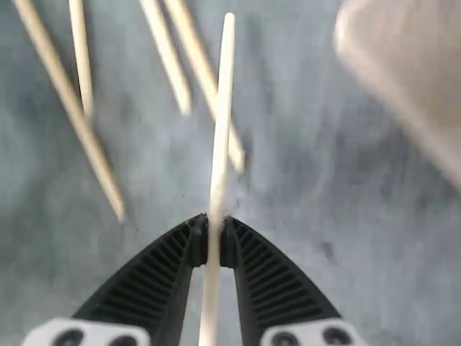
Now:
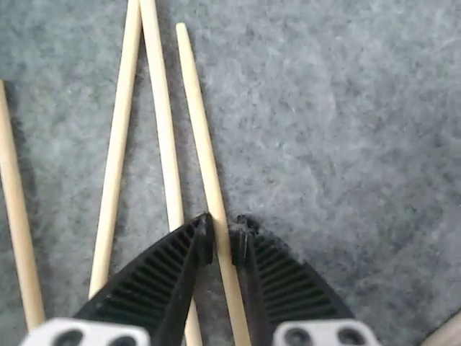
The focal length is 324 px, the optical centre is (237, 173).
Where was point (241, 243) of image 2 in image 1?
on the gripper
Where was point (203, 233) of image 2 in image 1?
on the gripper
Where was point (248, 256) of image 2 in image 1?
on the gripper
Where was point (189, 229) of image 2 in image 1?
on the gripper
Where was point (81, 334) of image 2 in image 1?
on the gripper
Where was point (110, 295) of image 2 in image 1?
on the gripper
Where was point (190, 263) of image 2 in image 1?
on the gripper
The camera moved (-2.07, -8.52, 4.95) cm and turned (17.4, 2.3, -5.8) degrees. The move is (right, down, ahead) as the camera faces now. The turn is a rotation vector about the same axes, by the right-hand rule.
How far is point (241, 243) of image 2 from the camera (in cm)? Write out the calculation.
Match in image 1: it moves with the camera, so can't triangulate
Depth by eye ≈ 12.1 cm
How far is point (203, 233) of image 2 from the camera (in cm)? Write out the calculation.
Match in image 1: it moves with the camera, so can't triangulate
Depth by eye ≈ 11.6 cm
